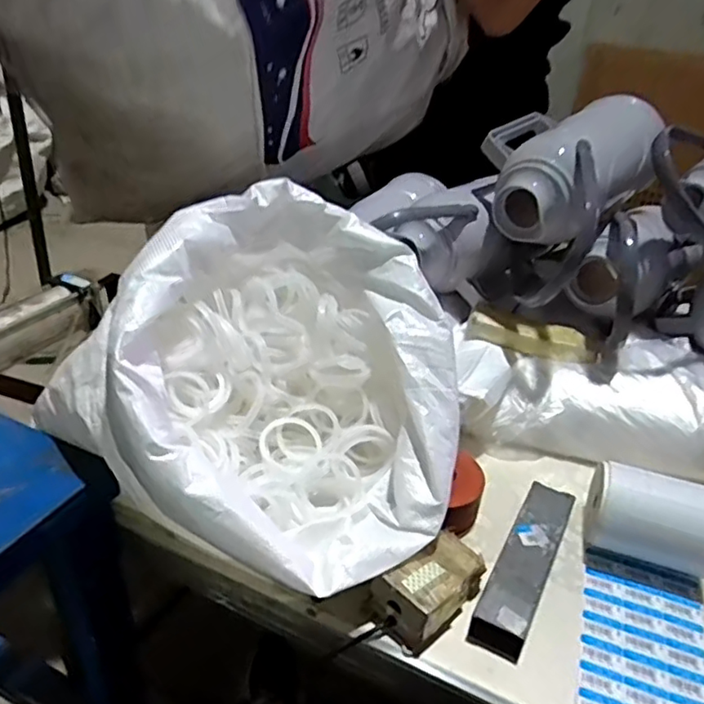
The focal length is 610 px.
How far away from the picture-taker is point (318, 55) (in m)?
0.888

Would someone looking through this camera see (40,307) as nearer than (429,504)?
No

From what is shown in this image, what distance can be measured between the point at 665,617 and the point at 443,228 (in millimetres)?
517

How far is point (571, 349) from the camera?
2.616ft

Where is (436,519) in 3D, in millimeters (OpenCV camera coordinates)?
(78, 154, 563)

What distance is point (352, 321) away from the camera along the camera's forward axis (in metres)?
0.669

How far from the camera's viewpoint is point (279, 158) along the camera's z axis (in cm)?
99.6

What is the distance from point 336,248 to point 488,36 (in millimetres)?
629

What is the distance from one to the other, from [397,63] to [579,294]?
1.561 ft

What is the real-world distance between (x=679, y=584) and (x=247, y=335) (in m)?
0.498

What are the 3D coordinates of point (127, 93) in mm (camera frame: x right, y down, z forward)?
(-292, -337, 800)

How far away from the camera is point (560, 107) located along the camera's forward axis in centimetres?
98.5

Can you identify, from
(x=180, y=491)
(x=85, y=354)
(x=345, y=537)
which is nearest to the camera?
(x=180, y=491)

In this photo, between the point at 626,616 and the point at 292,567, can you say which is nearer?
the point at 292,567

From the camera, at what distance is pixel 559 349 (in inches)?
31.48

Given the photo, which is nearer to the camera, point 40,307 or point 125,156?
point 40,307

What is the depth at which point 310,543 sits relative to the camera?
0.533 meters

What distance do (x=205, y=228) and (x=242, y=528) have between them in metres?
0.289

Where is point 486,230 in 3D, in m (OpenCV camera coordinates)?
(0.184, -0.166, 0.842)

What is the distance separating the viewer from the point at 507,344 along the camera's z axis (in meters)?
0.826

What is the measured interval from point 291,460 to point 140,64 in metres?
0.516

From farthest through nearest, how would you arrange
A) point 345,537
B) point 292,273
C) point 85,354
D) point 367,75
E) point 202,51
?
point 367,75
point 202,51
point 292,273
point 85,354
point 345,537

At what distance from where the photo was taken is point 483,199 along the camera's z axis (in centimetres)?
85.5
